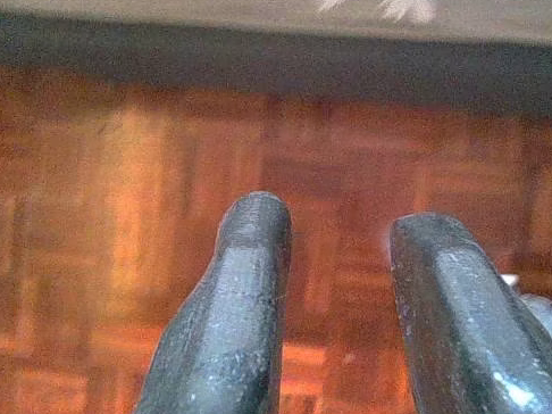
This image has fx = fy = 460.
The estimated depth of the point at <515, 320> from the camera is 6.0cm.
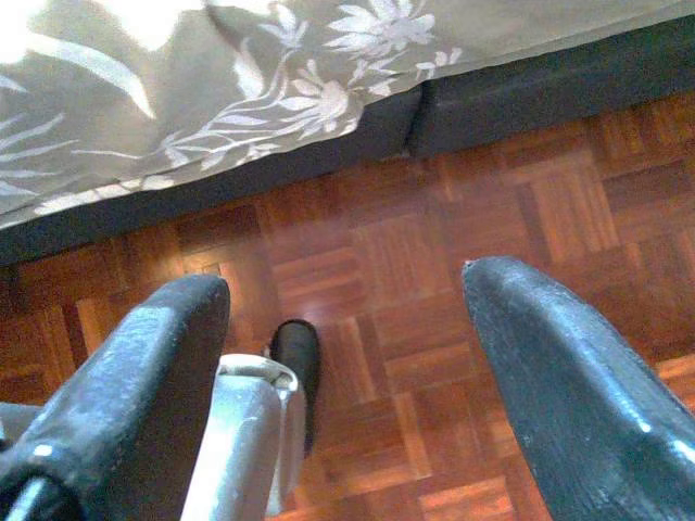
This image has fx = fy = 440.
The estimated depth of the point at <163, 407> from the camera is 6.4cm.
